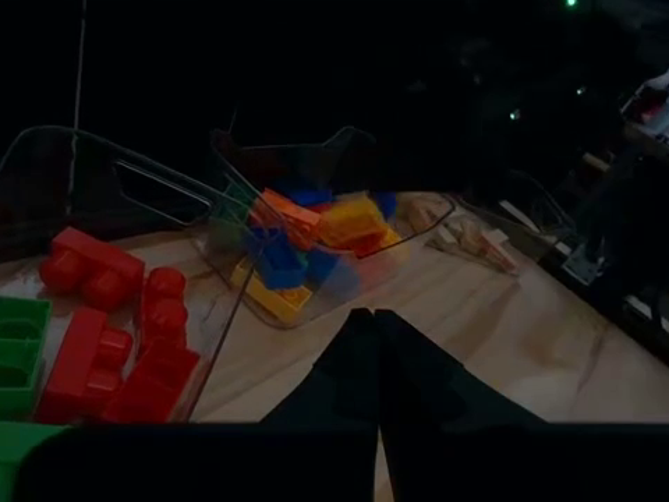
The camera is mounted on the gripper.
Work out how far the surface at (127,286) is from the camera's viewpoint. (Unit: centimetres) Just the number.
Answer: 34.2
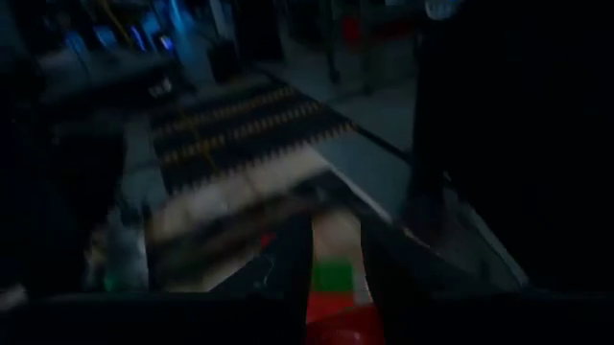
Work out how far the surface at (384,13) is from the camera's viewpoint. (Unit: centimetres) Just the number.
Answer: 249.4
